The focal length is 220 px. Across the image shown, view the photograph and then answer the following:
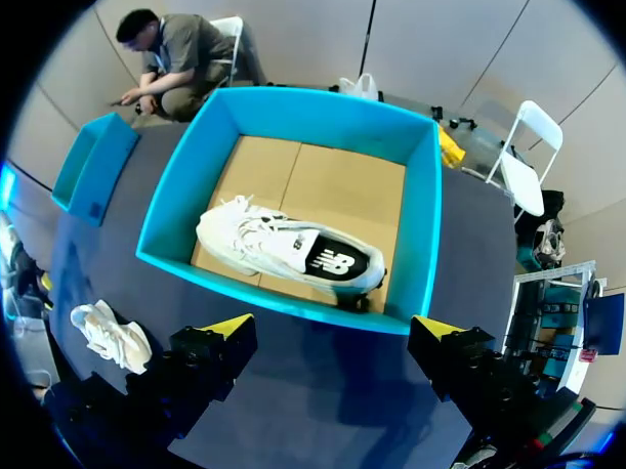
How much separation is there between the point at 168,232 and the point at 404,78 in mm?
1595

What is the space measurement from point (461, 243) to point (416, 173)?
0.174 m

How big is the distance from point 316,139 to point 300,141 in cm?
3.6

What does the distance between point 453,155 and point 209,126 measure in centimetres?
137.1

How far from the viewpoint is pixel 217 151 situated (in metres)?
0.361

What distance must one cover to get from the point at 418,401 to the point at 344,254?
0.322m

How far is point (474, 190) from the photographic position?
14.85 inches

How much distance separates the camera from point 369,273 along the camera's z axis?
0.229 m

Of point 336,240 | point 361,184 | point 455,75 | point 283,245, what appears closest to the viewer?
point 283,245

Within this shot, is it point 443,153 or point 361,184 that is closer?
point 361,184

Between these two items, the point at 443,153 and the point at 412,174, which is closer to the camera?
the point at 412,174

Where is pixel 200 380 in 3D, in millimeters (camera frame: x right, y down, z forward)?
(-40, 48, 53)

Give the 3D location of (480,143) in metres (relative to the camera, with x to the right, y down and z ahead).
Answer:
(1.407, -0.805, 1.320)

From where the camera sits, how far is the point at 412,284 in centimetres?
24.2

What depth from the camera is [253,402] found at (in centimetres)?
29.2

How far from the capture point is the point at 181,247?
0.326 meters

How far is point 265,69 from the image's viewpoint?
1.208m

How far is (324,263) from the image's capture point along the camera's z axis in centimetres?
30.4

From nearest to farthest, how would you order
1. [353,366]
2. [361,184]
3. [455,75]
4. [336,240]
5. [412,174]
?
[336,240], [353,366], [412,174], [361,184], [455,75]

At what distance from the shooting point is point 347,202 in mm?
372

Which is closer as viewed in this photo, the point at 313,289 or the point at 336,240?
the point at 336,240

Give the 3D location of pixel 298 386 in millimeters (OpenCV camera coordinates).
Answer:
(-31, 257, 300)

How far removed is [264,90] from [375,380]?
0.512 m
